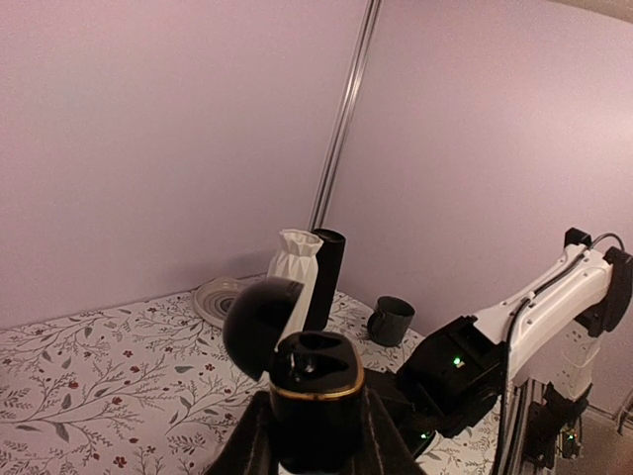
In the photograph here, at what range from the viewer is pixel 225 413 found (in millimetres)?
433

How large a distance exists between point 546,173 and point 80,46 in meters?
0.94

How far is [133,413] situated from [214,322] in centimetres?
26.4

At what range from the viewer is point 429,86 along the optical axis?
30.95 inches

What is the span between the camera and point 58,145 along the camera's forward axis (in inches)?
16.18

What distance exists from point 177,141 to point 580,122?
0.86 meters

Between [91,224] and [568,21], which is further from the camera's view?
[568,21]

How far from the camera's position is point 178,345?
0.54 meters

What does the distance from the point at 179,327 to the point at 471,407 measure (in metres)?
0.54

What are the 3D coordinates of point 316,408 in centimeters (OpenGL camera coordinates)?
(0.1, -3.5, -6.2)

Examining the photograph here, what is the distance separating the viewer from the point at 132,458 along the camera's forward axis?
30.8cm

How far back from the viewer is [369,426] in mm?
71

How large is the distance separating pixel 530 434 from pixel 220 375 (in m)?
0.59

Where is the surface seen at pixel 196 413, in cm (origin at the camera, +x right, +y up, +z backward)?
(-16.7, -25.7, -41.6)

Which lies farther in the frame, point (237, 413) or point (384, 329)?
point (384, 329)

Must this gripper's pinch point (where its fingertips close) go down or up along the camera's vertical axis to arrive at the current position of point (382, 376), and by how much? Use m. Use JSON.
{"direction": "down", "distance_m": 0.065}

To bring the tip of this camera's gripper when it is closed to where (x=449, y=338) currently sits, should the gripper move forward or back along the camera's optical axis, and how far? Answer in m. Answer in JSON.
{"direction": "forward", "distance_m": 0.181}

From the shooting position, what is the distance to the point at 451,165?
0.78m

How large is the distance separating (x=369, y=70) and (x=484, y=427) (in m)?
0.93

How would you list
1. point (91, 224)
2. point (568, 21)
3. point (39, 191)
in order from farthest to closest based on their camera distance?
point (568, 21)
point (91, 224)
point (39, 191)

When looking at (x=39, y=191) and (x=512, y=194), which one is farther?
(x=512, y=194)

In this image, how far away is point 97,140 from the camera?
0.46m

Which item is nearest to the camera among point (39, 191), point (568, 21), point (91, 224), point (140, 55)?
point (39, 191)

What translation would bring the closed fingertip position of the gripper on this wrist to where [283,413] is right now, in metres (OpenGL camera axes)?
(-0.007, 0.014, 0.029)

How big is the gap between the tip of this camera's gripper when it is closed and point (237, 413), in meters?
0.42

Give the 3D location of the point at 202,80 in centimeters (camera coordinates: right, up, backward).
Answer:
(-21.1, 28.9, -57.3)

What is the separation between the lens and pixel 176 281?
698 mm
